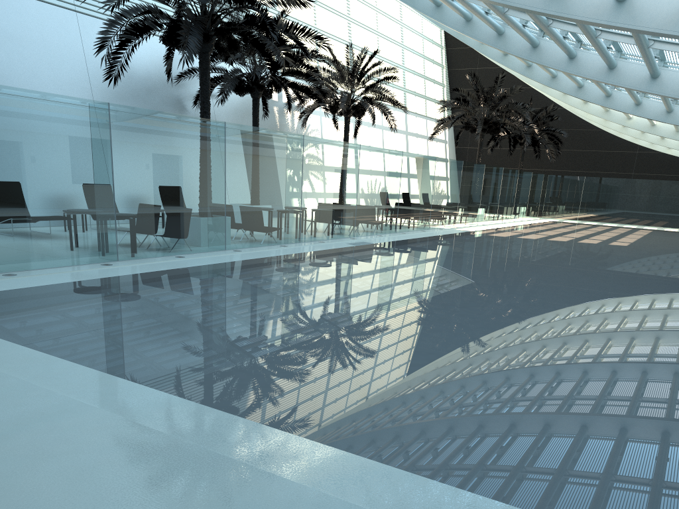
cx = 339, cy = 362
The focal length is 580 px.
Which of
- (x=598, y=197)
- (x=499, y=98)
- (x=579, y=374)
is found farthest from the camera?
(x=598, y=197)

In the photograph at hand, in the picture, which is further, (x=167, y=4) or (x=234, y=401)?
(x=167, y=4)

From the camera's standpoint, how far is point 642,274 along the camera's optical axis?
43.9ft

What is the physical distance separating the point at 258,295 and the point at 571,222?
1242 inches

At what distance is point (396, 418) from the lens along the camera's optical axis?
4.35m

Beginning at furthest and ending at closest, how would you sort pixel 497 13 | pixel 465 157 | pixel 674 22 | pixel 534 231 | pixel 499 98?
pixel 465 157 > pixel 499 98 > pixel 534 231 > pixel 497 13 > pixel 674 22

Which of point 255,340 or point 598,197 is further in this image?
point 598,197

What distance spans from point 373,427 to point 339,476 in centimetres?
81

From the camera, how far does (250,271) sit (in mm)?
10529

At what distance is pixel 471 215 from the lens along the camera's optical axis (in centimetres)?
2583

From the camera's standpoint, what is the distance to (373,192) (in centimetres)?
1789

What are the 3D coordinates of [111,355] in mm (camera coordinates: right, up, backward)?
(-2136, 60, -5405)

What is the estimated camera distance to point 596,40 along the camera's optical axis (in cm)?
1108

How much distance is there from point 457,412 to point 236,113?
20181 mm

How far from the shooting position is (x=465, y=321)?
761 cm

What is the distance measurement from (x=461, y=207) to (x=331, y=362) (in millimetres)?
20711

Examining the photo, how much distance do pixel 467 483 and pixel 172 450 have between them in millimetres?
1806

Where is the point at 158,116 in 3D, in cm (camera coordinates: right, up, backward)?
(-331, 448, -1055)

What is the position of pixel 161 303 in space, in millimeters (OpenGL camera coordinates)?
(-2337, 764, -7589)

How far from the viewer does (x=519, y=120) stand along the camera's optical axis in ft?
90.6

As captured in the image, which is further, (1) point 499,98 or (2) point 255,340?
(1) point 499,98

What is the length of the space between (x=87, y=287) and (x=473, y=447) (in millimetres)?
6495

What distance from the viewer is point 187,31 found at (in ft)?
39.1
